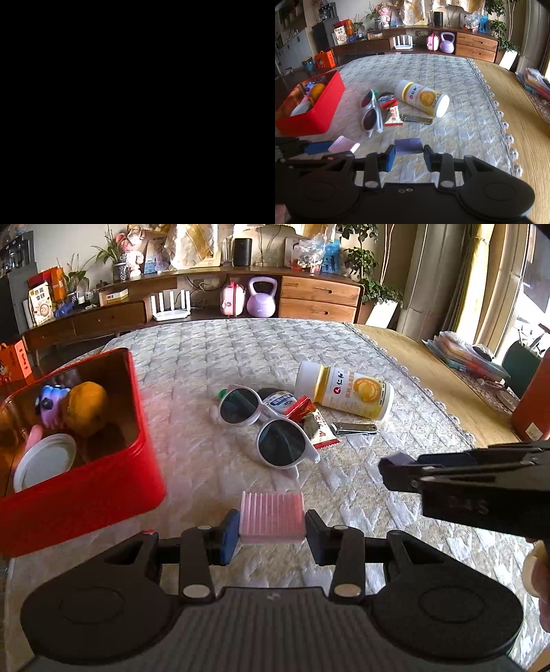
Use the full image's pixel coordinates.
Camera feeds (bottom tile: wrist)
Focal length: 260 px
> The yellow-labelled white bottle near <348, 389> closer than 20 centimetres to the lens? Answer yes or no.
no
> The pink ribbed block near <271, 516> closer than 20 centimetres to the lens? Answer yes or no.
yes
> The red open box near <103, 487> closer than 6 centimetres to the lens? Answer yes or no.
no
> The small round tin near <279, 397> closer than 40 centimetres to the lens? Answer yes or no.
yes
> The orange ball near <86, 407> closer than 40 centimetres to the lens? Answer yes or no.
yes
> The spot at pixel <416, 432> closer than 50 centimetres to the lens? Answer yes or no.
yes
